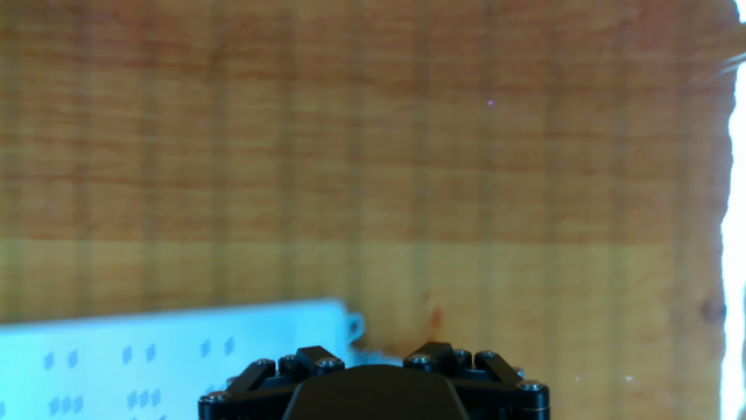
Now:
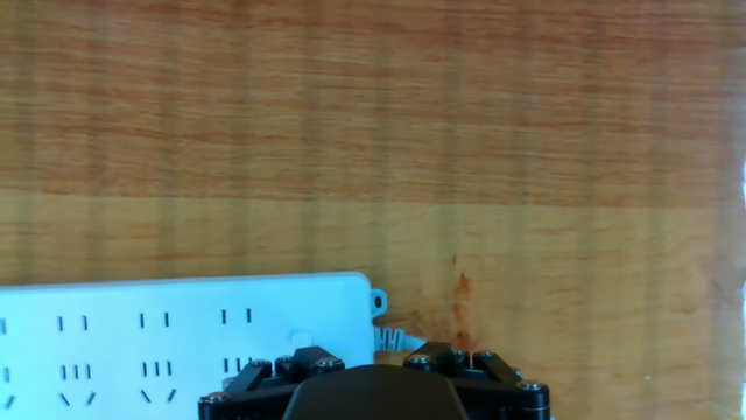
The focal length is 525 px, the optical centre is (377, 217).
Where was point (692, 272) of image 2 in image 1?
[652, 306]
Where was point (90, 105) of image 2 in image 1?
[75, 155]
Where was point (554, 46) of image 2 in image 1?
[517, 94]
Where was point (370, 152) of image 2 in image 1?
[344, 196]
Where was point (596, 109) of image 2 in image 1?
[557, 153]
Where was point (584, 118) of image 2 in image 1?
[546, 161]
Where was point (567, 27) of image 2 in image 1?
[529, 76]
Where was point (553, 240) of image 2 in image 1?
[519, 278]
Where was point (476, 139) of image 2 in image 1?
[444, 182]
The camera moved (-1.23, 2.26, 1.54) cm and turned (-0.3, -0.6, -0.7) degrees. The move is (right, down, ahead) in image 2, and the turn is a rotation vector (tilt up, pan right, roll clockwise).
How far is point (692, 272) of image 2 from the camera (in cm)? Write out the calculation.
In image 1: (652, 306)
Lens distortion: small
Without the rotation = (652, 306) rotated by (0.3, 0.6, 0.7) degrees = (658, 307)
Parallax in y = 307 − 272 = 35 px
Pixels from centre = 307 − 217 = 90 px
Depth = (focal length × move down − pixels from centre × move ahead) ÷ parallax = (525 × 2.26 − 90 × 1.54) ÷ 35 = (1186.5 − 138.6) ÷ 35 = 1047.9 ÷ 35 = 29.9 cm
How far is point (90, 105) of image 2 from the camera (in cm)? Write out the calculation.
In image 1: (75, 155)
Lens distortion: small
Without the rotation = (75, 155) rotated by (0.3, 0.6, 0.7) degrees = (83, 149)
Parallax in y = 149 − 105 = 44 px
Pixels from centre = 149 − 217 = -68 px
Depth = (focal length × move down − pixels from centre × move ahead) ÷ parallax = (525 × 2.26 − (-68) × 1.54) ÷ 44 = (1186.5 − (-104.72)) ÷ 44 = 1291.22 ÷ 44 = 29.3 cm
